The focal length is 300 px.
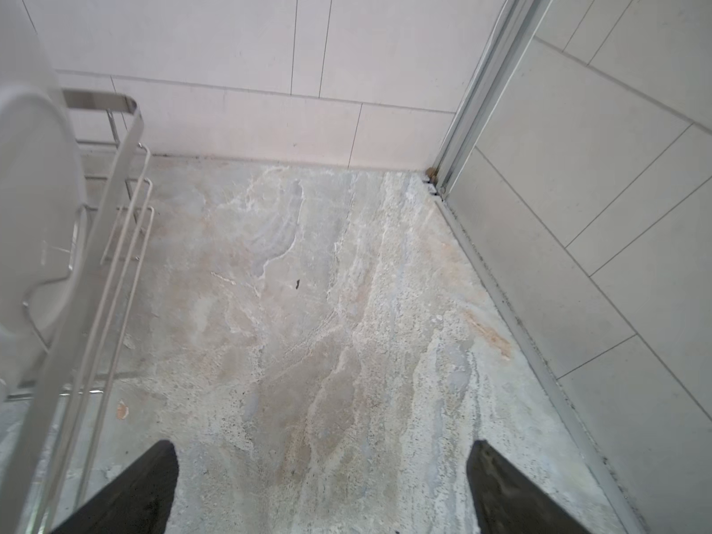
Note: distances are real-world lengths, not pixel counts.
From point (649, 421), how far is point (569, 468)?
0.316 feet

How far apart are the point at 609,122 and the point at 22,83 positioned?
428 mm

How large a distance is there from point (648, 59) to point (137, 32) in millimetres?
483

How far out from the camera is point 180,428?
0.182 m

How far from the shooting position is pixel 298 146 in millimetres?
445

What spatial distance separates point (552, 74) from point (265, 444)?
0.450m

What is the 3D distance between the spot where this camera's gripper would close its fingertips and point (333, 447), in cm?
13.0

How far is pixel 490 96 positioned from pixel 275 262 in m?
0.359

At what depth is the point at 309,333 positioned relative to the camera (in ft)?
0.841

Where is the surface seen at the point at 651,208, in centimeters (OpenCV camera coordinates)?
(24.1, -4.4, 29.3)

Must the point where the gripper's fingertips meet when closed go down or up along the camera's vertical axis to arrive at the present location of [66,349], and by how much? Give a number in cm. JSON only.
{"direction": "up", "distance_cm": 2.8}

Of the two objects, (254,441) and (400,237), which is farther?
(400,237)

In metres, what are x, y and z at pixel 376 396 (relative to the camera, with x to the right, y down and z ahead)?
(0.014, 0.097, 0.236)

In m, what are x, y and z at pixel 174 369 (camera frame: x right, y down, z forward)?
(-0.138, 0.073, 0.206)

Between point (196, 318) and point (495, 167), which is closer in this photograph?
point (196, 318)

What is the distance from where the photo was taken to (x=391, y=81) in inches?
16.60

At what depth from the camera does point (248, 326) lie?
245 mm

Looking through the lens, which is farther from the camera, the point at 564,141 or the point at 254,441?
the point at 564,141

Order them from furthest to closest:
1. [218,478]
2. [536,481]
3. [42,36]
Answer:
1. [42,36]
2. [536,481]
3. [218,478]

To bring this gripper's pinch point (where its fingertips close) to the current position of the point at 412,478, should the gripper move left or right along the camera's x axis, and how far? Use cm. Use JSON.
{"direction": "right", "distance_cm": 5.2}

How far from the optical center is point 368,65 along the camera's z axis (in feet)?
1.314

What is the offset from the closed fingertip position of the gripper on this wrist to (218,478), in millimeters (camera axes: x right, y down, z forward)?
(-72, 69, 82)

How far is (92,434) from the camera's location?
164 millimetres

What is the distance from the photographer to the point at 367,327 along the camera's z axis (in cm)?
27.6

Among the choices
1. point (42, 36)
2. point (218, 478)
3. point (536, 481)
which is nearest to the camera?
point (218, 478)

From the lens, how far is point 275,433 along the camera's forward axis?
0.198 meters

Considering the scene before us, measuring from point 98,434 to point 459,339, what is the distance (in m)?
0.293
